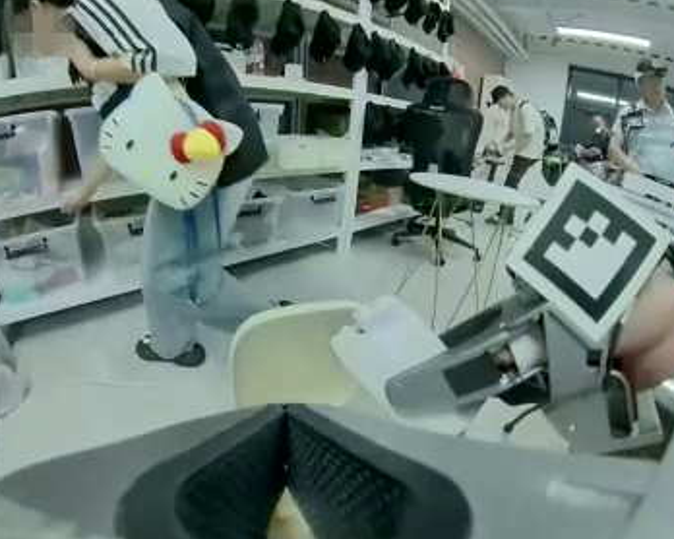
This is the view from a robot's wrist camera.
Give the pixel coordinates of any bin. Answer in JSON.
=> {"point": [291, 351]}
If I'm looking through this camera, how far away is point (30, 326) (m)? Answer in JSON.
=> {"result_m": 0.874}
Say which is more distant from the camera: point (59, 192) or point (76, 229). Answer in JSON.
=> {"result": "point (76, 229)"}
